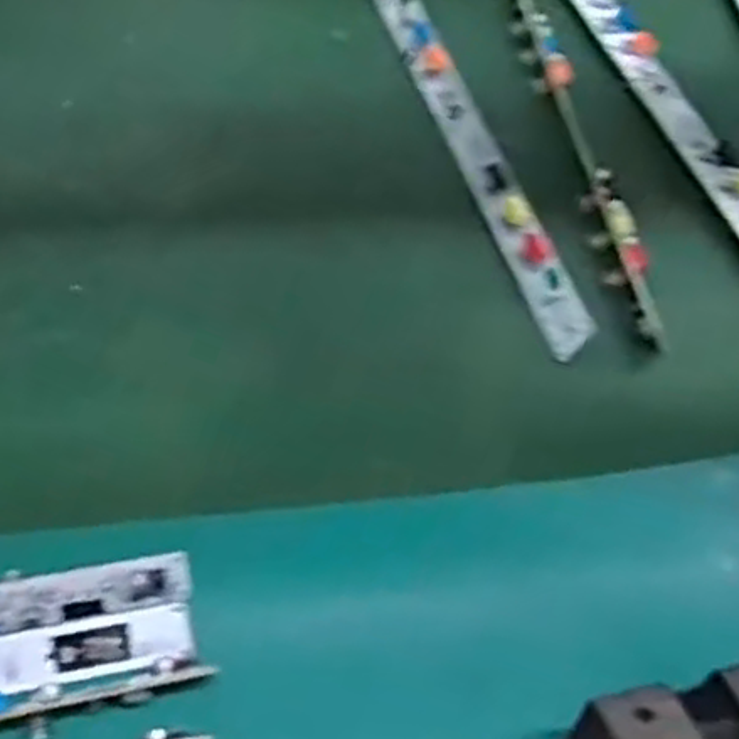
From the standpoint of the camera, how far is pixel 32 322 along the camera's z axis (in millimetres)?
465

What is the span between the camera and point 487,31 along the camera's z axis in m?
0.604

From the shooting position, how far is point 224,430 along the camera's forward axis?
1.474ft

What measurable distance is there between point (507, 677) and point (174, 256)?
0.781 feet

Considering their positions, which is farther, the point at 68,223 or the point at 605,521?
the point at 68,223

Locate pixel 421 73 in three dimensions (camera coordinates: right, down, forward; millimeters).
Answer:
(28, -155, 588)

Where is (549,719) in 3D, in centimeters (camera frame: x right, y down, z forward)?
(6.2, 12.1, 37.2)

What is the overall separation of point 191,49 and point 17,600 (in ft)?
1.102

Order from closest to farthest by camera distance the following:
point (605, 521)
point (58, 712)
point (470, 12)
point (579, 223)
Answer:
point (58, 712), point (605, 521), point (579, 223), point (470, 12)

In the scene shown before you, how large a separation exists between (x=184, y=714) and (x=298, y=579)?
0.062 m

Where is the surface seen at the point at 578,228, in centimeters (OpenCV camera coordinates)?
(9.8, -6.6, 52.1)

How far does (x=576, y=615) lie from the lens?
1.300 ft

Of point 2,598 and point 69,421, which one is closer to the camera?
point 2,598

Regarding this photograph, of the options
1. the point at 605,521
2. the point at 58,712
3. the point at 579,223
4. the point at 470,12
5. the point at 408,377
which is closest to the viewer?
the point at 58,712

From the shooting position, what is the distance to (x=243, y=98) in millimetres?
578

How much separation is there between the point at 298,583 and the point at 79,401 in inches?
4.88

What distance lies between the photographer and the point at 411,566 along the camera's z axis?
0.399 metres

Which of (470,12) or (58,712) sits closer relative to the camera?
(58,712)

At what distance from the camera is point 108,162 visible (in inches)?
20.89

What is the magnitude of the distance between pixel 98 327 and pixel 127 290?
2.3 cm

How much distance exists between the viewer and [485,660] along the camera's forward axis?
381mm

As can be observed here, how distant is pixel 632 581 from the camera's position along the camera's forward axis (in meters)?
0.407
